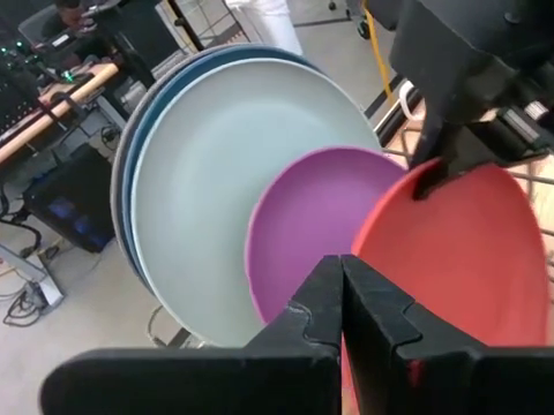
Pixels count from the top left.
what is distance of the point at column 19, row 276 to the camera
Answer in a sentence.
The distance from the camera to the point at column 19, row 276 is 2.60m.

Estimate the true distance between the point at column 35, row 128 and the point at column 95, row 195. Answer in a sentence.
The straight-line distance between the point at column 35, row 128 and the point at column 95, row 195 is 0.49m.

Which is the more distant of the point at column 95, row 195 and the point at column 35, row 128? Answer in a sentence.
Between the point at column 95, row 195 and the point at column 35, row 128, the one lying at greater depth is the point at column 95, row 195.

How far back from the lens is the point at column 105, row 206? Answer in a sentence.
From the lens, the point at column 105, row 206 is about 2.32m away.

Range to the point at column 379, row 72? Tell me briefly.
The point at column 379, row 72 sits 2.39m from the camera.

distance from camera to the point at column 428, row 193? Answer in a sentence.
The depth at the point at column 428, row 193 is 0.24m.

